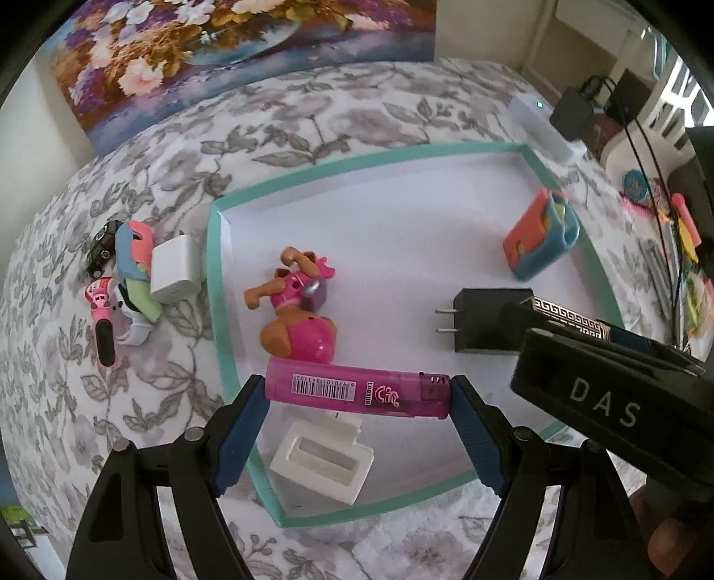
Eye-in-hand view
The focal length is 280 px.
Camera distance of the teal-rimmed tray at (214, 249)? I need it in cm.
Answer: 17.3 cm
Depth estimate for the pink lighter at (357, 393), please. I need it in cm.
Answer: 10.7 cm
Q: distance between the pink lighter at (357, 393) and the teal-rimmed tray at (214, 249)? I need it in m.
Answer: 0.142 m
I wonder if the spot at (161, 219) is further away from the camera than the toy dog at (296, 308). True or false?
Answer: true
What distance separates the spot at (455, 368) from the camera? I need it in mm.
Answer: 170 mm
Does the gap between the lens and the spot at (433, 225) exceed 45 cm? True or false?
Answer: false
